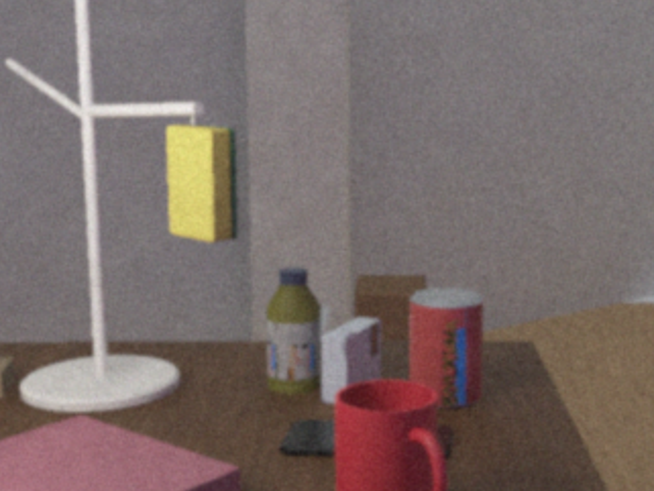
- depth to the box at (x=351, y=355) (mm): 1020
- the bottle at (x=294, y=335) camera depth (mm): 1047
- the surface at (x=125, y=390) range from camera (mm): 1040
